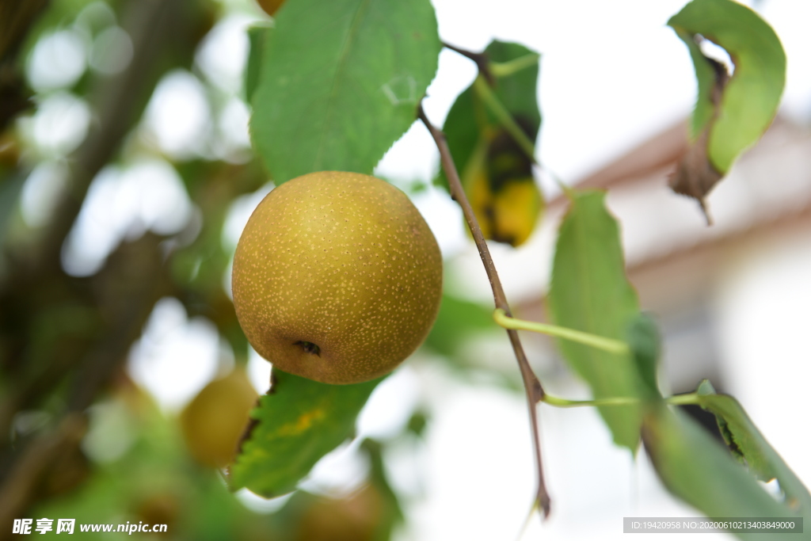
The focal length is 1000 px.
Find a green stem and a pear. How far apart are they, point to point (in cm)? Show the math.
Green stem: at (615, 401), depth: about 35.1 cm
Pear: at (336, 276), depth: about 31.3 cm
Difference across the image: about 10.6 cm
Depth difference = 35.1 - 31.3 = 3.8 cm
Straight-line distance = sqrt(difference across the image^2 + depth difference^2) = sqrt(10.6^2 + 3.8^2) = 11.3 cm
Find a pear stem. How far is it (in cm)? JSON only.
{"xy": [498, 299], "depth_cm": 32.0}
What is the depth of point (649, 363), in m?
0.297
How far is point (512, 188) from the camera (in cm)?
47.3
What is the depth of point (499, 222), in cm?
46.7
